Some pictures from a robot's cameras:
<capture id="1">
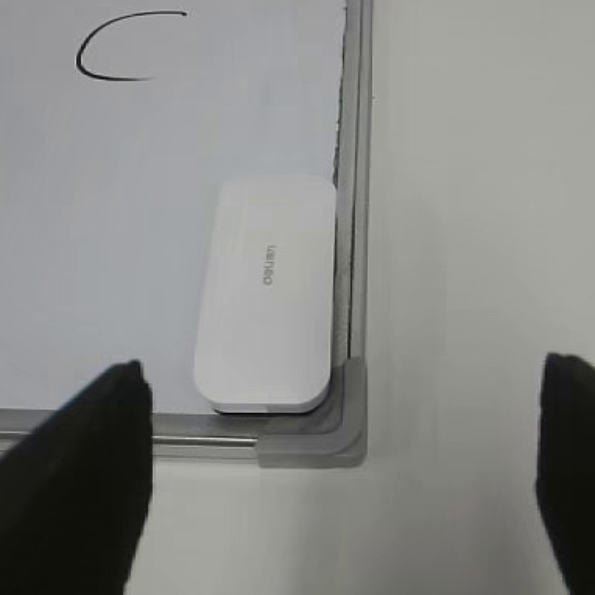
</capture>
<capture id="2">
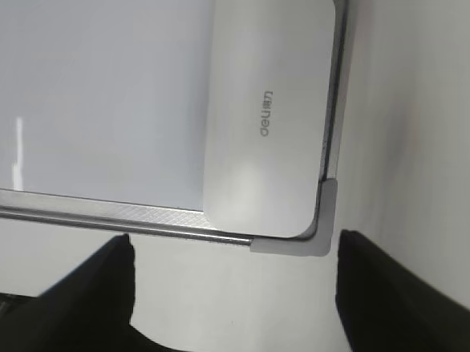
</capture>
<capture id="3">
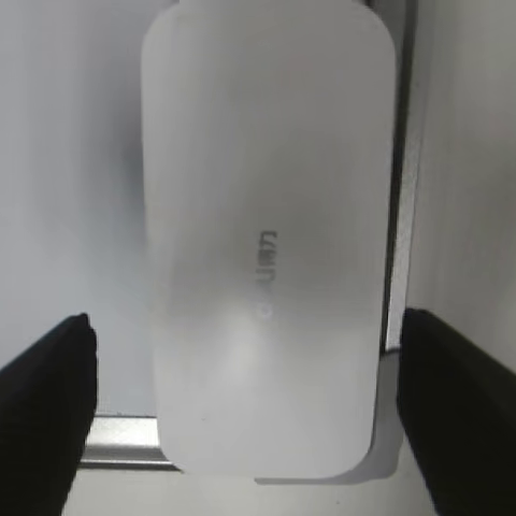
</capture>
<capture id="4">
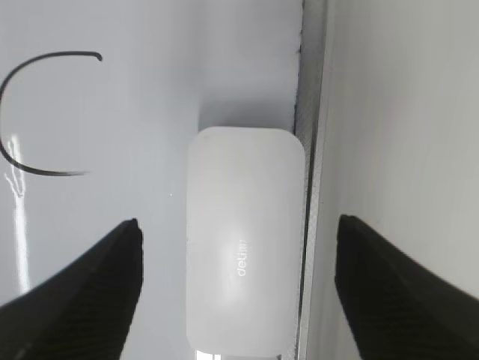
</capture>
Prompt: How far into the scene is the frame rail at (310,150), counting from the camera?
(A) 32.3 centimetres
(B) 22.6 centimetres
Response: B

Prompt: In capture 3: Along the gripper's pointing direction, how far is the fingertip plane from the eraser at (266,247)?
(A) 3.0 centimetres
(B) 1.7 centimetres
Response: A

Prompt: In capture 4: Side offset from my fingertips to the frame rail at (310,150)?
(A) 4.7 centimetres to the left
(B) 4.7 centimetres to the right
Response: B

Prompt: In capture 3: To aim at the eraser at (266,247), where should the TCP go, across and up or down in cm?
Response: 0.6 centimetres to the right; 1.1 centimetres up

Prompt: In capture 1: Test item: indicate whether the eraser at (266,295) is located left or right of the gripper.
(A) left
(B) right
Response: A

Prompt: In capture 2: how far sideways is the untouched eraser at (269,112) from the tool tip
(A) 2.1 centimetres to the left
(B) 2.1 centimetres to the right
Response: B

